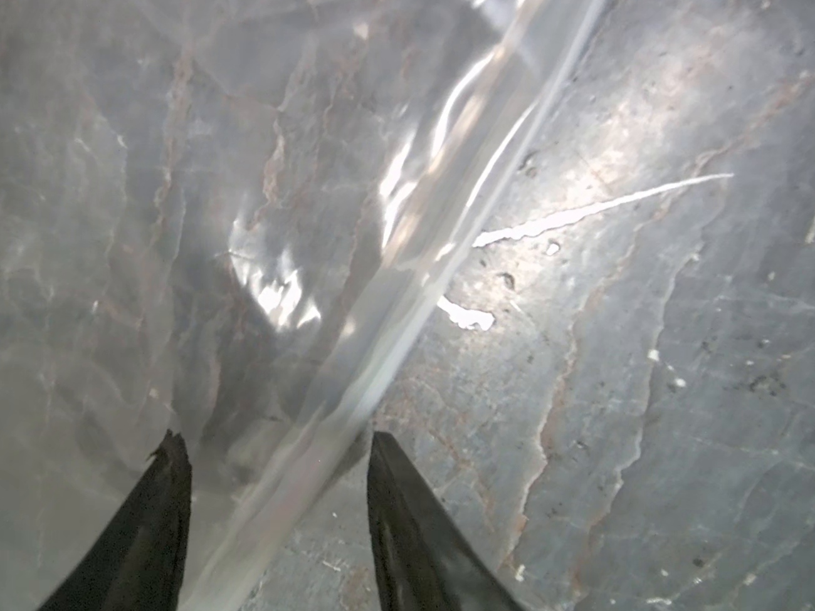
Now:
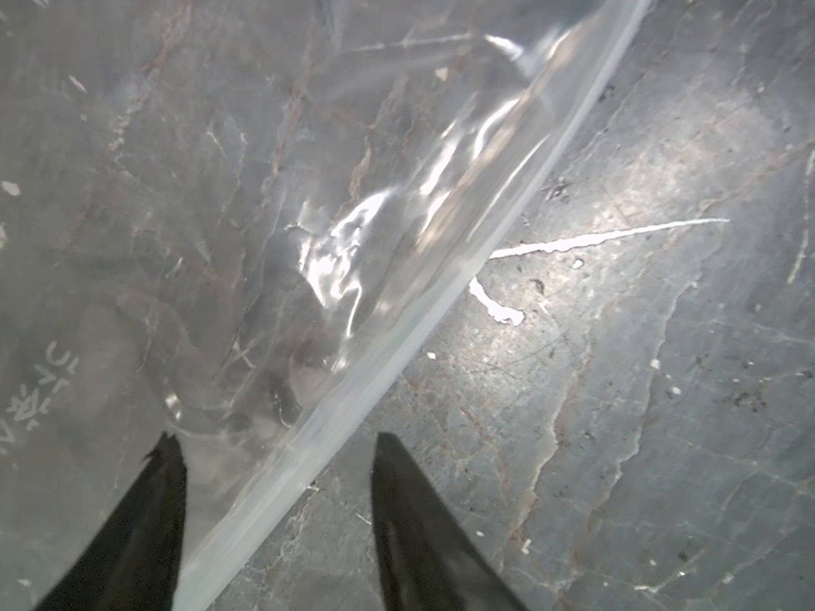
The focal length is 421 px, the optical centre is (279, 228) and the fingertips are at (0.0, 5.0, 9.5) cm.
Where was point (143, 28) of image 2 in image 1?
out of view
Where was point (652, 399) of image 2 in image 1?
[652, 395]
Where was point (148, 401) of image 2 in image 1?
[82, 474]
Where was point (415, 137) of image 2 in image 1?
[337, 115]
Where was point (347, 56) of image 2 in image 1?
[238, 20]
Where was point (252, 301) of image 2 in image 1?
[164, 340]
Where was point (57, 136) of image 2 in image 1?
out of view
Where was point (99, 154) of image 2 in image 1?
out of view
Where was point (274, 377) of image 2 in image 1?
[223, 428]
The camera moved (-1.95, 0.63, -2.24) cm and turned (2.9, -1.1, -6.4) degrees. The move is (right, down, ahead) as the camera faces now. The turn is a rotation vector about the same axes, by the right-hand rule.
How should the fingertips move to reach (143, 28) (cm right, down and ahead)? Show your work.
Same point in image 1: out of view, so can't triangulate
Depth by eye ≈ 10.7 cm
Right of the camera ≈ -3.4 cm
Down from the camera ≈ -4.8 cm
From the fingertips = (right, down, depth) - fingertips = (-3.4, -4.8, 10.7) - (0.0, 5.0, 9.5) = (-3.4, -9.8, 1.2) cm
Between the fingers? no
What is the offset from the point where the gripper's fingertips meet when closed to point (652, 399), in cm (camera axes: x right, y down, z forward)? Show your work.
Same point in image 1: (652, 395)
Lens distortion: small
Corrected for the turn = (652, 395) rotated by (-2.9, 1.1, 6.4) degrees = (653, 466)
Shift in y = 466 - 399 = 67 px
Pixels from centre = 466 - 228 = 238 px
Depth = (focal length × move down - pixels from centre × move ahead) / shift = (421 × 0.63 - 238 × (-2.24)) / 67 = (265.23 - (-533.12)) / 67 = 798.35 / 67 = 11.9 cm
Right of the camera ≈ 10.6 cm
Down from the camera ≈ 4.6 cm
From the fingertips = (right, down, depth) - fingertips = (10.6, 4.6, 11.9) - (0.0, 5.0, 9.5) = (10.6, -0.4, 2.4) cm
Between the fingers? no
